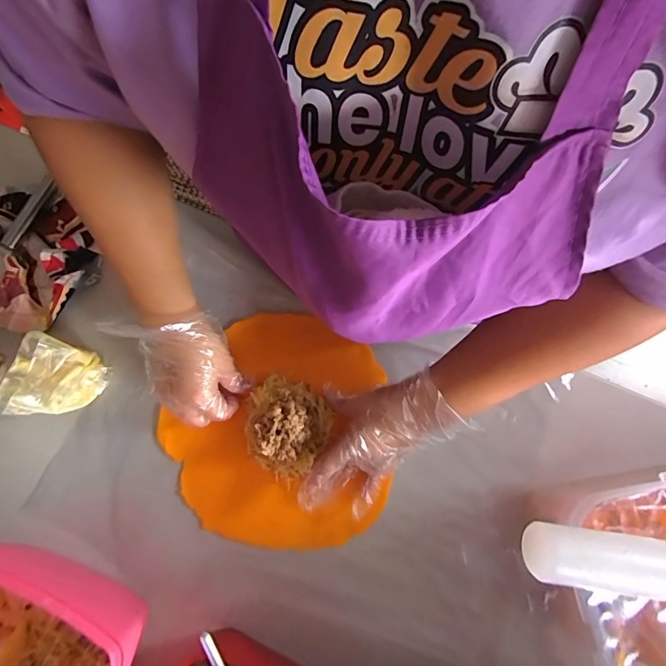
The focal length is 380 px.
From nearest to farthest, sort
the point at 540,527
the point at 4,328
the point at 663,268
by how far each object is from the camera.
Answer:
the point at 663,268
the point at 540,527
the point at 4,328

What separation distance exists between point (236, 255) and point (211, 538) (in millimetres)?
328

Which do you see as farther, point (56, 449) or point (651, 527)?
point (56, 449)

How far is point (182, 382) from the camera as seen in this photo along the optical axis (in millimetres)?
374

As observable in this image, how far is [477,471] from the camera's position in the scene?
436 millimetres

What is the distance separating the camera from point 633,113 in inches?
5.50

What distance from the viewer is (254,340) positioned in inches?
18.51

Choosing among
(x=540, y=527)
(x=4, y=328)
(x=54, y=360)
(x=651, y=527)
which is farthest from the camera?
(x=4, y=328)

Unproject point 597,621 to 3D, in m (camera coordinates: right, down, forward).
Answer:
(0.203, 0.221, 0.295)

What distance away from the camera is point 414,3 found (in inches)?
5.26

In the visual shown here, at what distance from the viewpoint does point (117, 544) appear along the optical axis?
15.94 inches

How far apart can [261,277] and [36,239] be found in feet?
0.919

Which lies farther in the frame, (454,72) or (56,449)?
(56,449)

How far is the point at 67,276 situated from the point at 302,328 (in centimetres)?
28.0

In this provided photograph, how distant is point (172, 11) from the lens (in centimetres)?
15.6

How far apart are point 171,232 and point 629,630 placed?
502 mm

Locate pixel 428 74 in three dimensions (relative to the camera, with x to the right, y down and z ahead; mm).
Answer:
(37, -100, 148)

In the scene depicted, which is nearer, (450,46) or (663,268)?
(450,46)

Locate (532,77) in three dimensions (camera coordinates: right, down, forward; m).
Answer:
(0.068, -0.087, 0.131)

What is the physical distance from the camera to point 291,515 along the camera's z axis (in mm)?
415

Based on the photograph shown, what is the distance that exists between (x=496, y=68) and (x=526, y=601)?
1.153ft

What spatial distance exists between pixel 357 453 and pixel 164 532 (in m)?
0.226

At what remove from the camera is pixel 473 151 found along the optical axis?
158 mm
